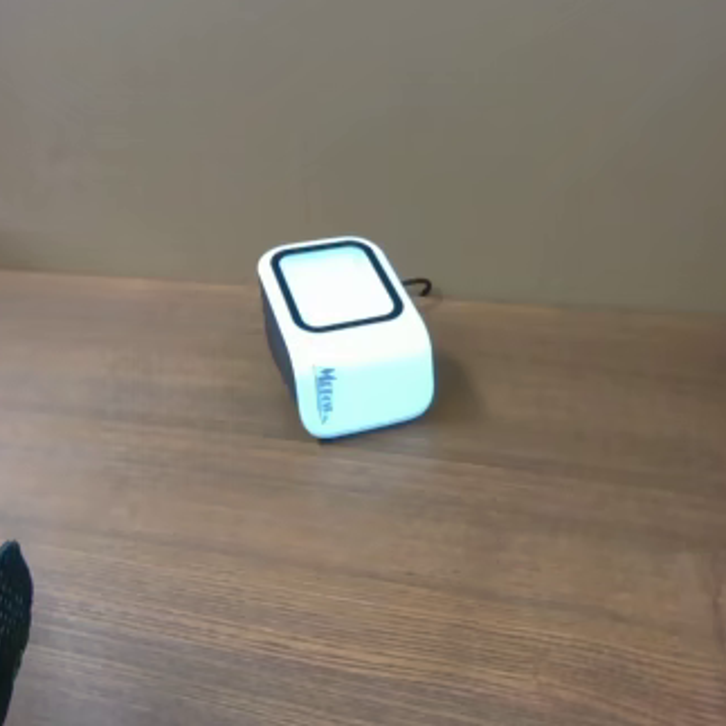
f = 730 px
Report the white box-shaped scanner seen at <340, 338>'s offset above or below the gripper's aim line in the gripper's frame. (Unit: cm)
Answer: 12.2 down
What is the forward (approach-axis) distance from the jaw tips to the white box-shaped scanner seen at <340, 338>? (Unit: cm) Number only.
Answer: 32.5
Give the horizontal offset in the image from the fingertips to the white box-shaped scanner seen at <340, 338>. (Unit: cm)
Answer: 2.7 left
